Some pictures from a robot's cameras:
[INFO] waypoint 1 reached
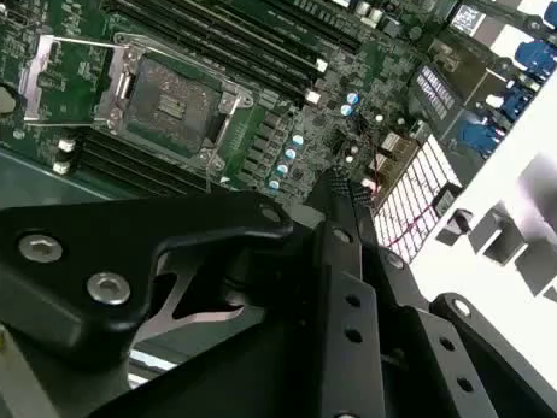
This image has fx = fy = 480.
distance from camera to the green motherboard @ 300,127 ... 353 millimetres
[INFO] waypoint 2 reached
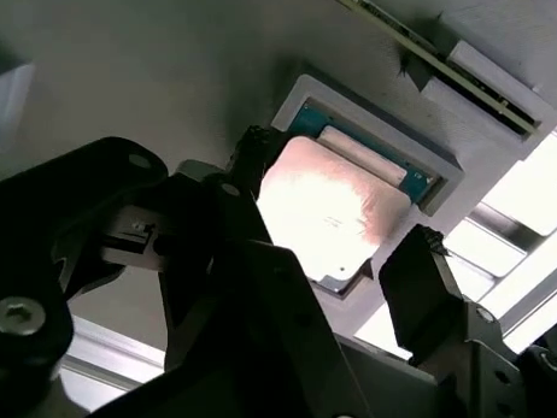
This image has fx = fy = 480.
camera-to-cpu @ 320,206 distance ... 144 millimetres
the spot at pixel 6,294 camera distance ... 66 millimetres
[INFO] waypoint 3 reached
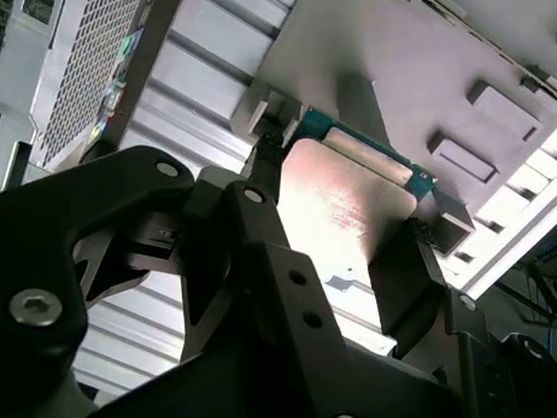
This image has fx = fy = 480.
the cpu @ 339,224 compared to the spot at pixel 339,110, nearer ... the cpu @ 339,224
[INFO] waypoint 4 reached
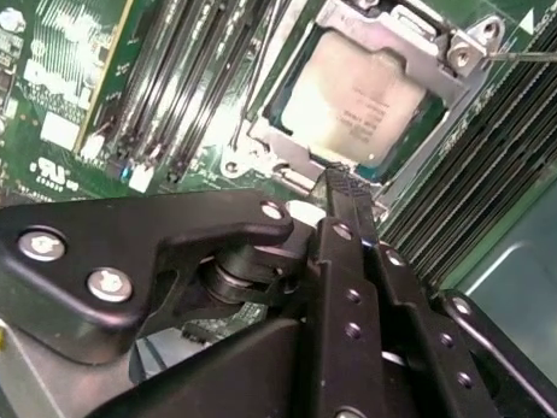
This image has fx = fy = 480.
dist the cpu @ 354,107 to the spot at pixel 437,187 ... 51 millimetres
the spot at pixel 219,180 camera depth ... 203 millimetres
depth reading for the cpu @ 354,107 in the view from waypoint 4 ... 176 millimetres
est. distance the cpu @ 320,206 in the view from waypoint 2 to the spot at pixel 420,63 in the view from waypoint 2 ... 49 millimetres
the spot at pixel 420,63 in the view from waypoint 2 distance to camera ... 126 millimetres
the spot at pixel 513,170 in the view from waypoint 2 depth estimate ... 158 millimetres
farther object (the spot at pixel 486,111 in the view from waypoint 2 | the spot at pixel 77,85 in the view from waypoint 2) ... the spot at pixel 77,85 in the view from waypoint 2
